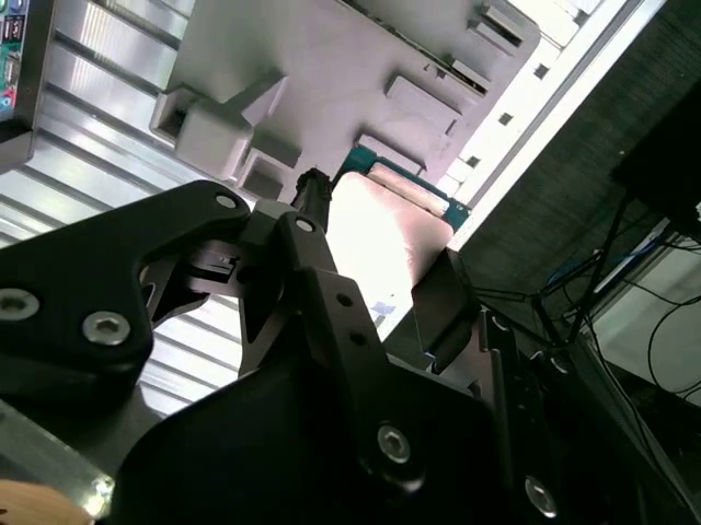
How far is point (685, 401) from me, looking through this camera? Roughly 152.9 centimeters.
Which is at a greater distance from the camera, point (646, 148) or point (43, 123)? Probably point (646, 148).
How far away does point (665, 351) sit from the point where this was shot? Somewhere near 135.6 centimeters.
